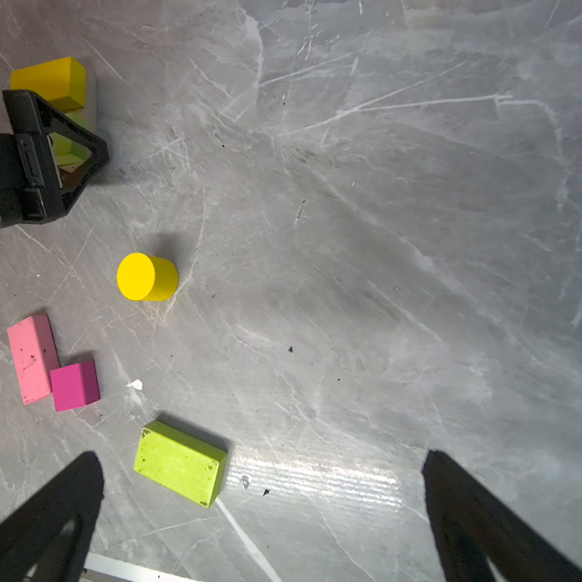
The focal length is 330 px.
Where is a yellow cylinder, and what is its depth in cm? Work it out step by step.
Position in the image: (147, 275)
Opposite edges: (117, 276), (178, 276)
Apparent size = 178 − 117 = 61 px
Real size ≈ 4.0 cm
Distance = focal length × real size ÷ apparent size = 330 × 4.0 ÷ 61 = 21.6 cm
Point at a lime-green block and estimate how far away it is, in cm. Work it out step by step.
Position in the image: (180, 461)
Opposite edges: (139, 444), (221, 481)
Apparent size = √((221 − 139)² + (481 − 444)²) = 90 px
Real size ≈ 6.2 cm
Distance = focal length × real size ÷ apparent size = 330 × 6.2 ÷ 90 = 22.7 cm
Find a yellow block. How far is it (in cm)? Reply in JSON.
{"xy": [56, 79], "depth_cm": 24.8}
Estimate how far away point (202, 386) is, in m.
0.233
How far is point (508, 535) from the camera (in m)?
0.063
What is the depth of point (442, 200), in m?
0.197
